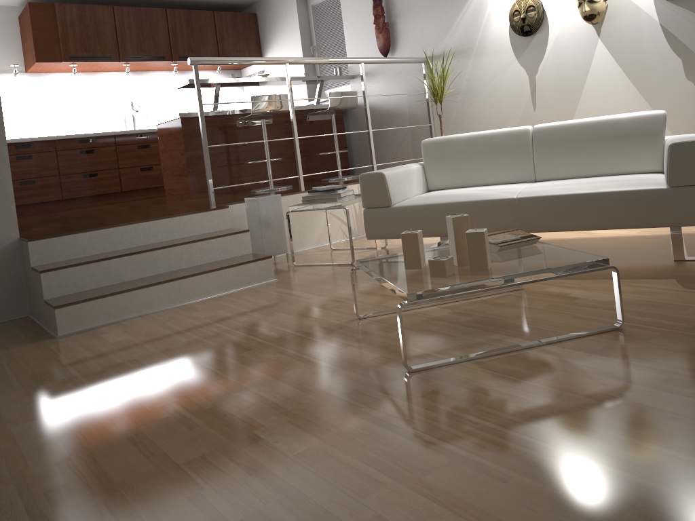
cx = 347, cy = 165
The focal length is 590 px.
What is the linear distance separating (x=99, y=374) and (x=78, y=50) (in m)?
5.13

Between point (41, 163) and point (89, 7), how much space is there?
5.90 ft

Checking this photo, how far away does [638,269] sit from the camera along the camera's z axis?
9.16 ft

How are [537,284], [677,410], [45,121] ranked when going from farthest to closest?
1. [45,121]
2. [537,284]
3. [677,410]

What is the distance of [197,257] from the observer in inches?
139

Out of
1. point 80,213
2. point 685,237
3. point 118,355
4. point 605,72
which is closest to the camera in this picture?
point 118,355

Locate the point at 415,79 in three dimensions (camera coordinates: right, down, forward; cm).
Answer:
(65, -82, 568)

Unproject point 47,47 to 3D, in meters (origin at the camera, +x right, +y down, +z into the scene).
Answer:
(-3.18, -1.26, 6.32)

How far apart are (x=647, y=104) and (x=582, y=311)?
225 centimetres

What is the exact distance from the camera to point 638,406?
4.85ft

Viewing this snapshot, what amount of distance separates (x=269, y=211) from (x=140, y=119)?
3.87 meters

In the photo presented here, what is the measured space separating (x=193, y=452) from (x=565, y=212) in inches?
83.1

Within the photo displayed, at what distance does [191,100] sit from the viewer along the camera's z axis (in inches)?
311

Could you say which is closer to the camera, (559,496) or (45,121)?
(559,496)

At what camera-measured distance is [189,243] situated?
3.52 metres

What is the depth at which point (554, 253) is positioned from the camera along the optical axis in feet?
7.21

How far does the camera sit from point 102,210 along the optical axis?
5.37 meters

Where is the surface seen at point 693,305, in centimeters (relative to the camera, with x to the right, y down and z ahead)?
(127, 52, 218)

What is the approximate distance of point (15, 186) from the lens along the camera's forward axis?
604cm

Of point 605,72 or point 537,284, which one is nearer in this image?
point 537,284

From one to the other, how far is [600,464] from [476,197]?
6.61ft

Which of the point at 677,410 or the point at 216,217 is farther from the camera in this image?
the point at 216,217

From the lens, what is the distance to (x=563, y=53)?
14.5 feet
